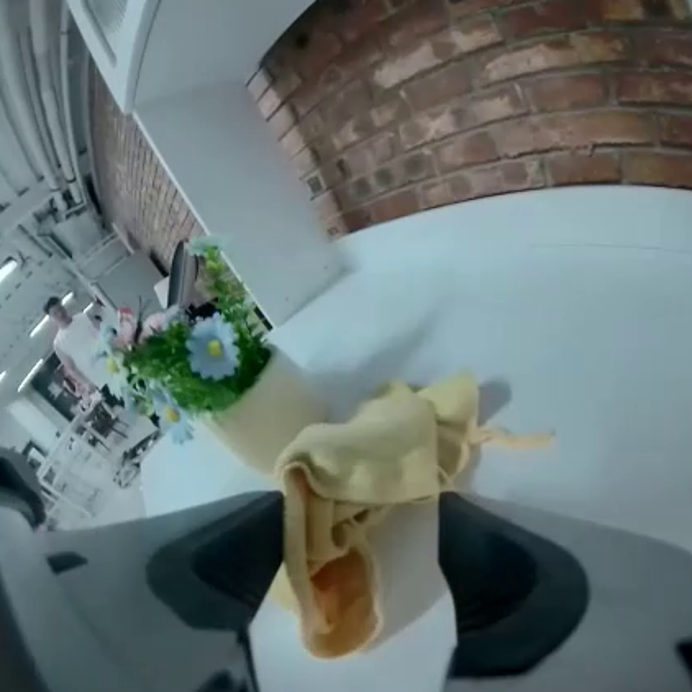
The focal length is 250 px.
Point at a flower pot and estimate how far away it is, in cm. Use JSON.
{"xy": [277, 407], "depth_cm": 19.3}
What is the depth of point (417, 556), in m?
0.120
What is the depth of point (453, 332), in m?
0.246
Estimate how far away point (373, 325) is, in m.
0.329
